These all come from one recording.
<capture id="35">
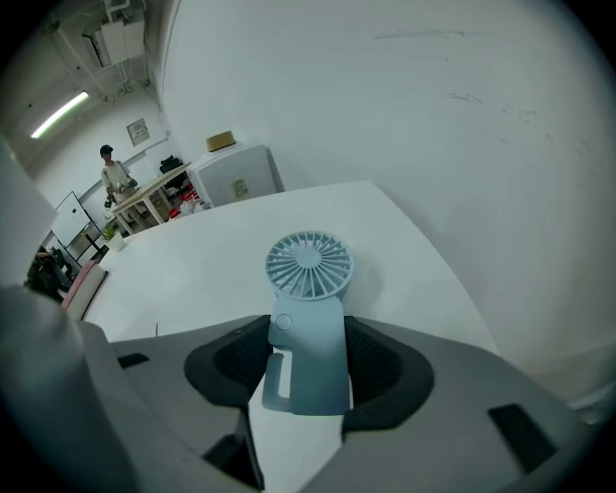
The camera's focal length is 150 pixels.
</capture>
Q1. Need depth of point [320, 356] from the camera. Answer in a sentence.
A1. The estimated depth of point [320, 356] from the camera is 8.5 centimetres.

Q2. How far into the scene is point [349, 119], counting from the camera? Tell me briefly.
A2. From the lens, point [349, 119] is about 29.0 centimetres away.

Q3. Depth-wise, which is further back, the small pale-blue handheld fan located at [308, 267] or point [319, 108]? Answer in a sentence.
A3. Seen from the camera, of the small pale-blue handheld fan located at [308, 267] and point [319, 108] the further one is point [319, 108].

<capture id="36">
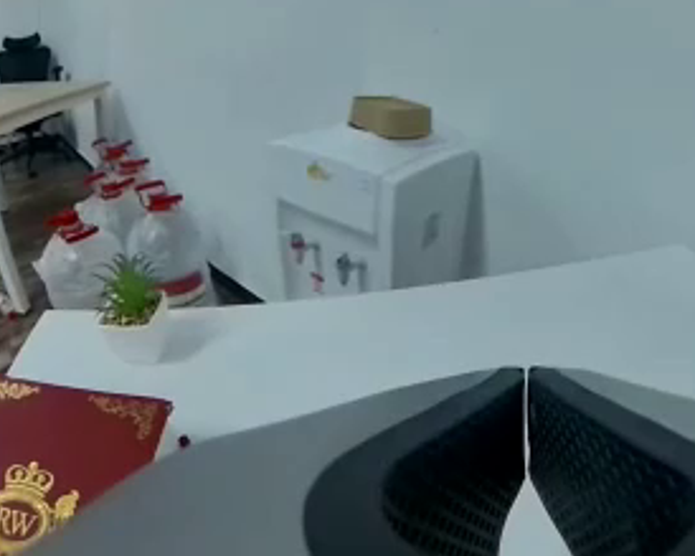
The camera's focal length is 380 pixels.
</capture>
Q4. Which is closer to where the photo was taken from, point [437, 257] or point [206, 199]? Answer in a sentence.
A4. Of point [437, 257] and point [206, 199], the camera is closer to point [437, 257].

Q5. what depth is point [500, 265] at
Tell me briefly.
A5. The camera sees point [500, 265] at a depth of 84.8 centimetres.

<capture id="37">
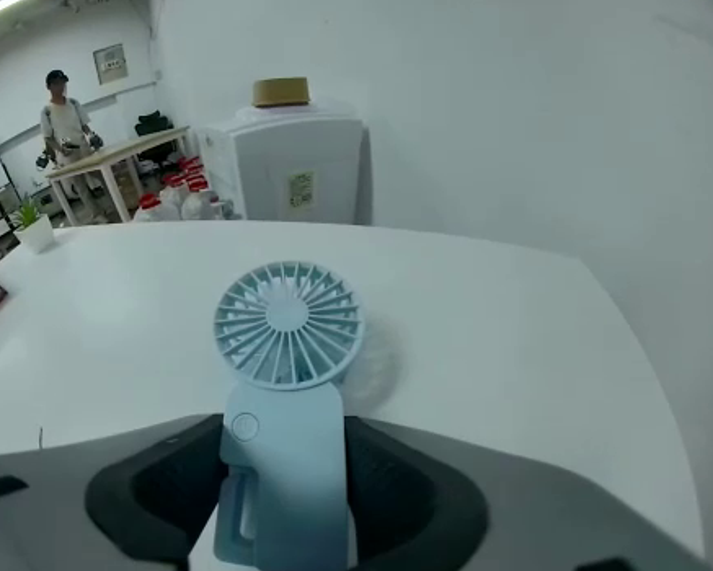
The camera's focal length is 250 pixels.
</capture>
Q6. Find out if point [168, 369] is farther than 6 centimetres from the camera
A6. yes

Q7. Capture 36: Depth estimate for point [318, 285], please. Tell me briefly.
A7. The depth at point [318, 285] is 81.1 centimetres.

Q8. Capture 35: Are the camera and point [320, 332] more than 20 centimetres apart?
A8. no

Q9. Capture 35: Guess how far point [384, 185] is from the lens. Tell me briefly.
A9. Point [384, 185] appears at a camera distance of 34.2 centimetres.

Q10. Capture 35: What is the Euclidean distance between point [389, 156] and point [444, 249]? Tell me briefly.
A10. The distance of point [389, 156] from point [444, 249] is about 27.4 centimetres.

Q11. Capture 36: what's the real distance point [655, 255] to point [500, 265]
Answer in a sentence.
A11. Point [500, 265] lies at a distance from point [655, 255] of about 38.1 centimetres.

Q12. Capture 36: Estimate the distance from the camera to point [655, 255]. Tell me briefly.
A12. Point [655, 255] lies at roughly 49.7 centimetres from the camera.

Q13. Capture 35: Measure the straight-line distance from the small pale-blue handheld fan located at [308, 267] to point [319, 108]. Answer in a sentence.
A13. The small pale-blue handheld fan located at [308, 267] and point [319, 108] are 42.9 centimetres apart.

